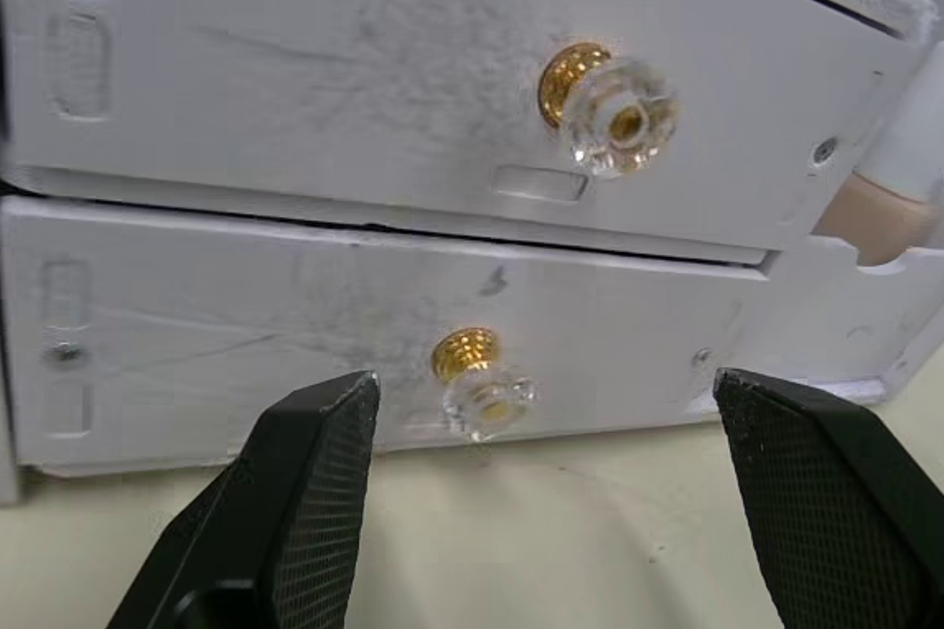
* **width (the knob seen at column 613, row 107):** 2.2 cm
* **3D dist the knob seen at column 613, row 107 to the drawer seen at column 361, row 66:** 3.7 cm
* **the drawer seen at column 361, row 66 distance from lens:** 9.5 cm
